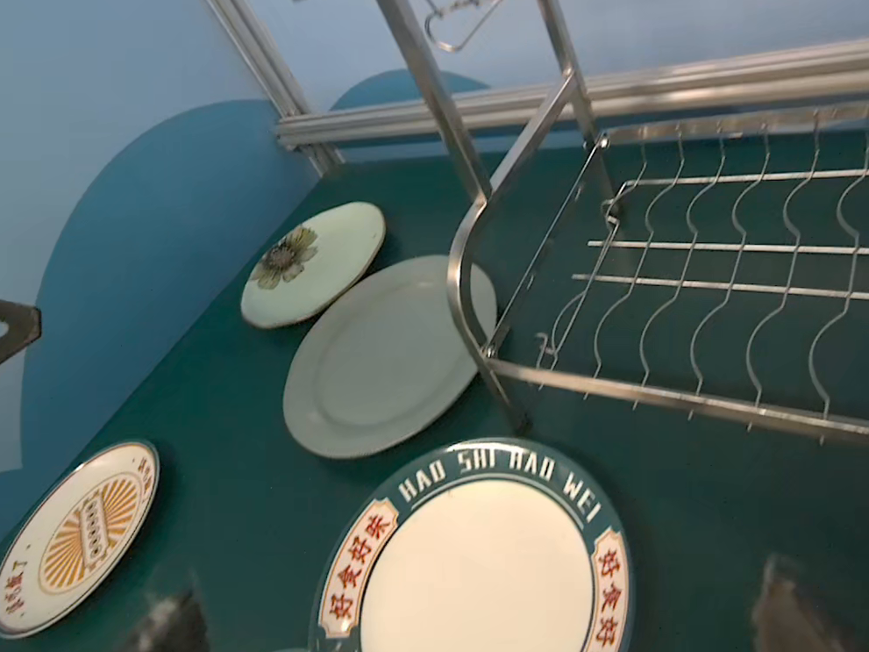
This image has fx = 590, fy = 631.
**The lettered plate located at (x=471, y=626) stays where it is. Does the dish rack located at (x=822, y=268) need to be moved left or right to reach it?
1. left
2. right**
1

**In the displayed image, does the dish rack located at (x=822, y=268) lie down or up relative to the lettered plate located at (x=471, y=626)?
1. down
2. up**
2

